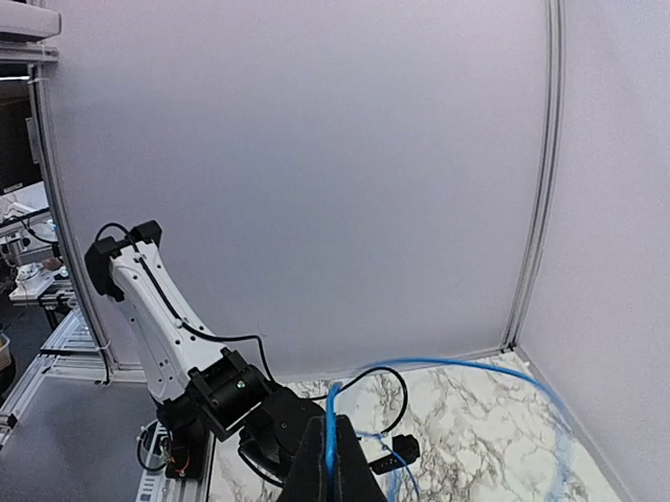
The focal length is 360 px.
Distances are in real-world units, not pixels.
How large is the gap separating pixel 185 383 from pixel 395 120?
0.54 meters

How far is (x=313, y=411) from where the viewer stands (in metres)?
0.31

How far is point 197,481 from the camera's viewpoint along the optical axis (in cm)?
50.7

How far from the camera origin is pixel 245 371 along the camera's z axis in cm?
37.2

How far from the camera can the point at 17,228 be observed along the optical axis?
26.33 inches

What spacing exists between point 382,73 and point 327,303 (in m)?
0.47

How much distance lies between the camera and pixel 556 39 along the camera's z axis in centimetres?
55.7

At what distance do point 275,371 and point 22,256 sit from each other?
718mm

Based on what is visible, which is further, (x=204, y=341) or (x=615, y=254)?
(x=615, y=254)

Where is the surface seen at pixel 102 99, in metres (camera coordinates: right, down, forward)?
(-0.417, -0.275, 0.542)

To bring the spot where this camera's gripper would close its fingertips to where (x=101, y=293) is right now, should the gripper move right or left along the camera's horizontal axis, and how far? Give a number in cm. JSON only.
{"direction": "left", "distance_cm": 31.8}

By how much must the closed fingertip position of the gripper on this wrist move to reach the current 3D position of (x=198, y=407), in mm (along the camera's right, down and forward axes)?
(-137, 117, 247)

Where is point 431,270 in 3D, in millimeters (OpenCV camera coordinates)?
(227, 48, 757)

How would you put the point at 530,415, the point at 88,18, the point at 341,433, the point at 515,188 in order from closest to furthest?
the point at 341,433
the point at 88,18
the point at 530,415
the point at 515,188

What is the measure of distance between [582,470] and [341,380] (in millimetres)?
547

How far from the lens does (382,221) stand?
70.1 centimetres

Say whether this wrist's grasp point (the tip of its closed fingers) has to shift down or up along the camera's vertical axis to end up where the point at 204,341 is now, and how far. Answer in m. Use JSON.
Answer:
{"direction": "down", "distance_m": 0.052}

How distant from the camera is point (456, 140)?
64.9 cm

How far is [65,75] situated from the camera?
509 millimetres

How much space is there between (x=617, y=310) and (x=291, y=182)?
25.50 inches

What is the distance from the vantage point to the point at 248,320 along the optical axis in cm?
76.1

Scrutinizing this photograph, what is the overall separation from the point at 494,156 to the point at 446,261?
9.78 inches

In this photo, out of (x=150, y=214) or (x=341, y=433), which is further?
(x=150, y=214)

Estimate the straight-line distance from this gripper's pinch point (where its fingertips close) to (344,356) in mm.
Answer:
763

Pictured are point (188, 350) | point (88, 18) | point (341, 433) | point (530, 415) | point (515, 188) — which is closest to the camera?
point (341, 433)

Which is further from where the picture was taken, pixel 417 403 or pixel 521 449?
pixel 417 403

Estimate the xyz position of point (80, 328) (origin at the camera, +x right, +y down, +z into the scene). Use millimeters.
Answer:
(-747, 245, 900)
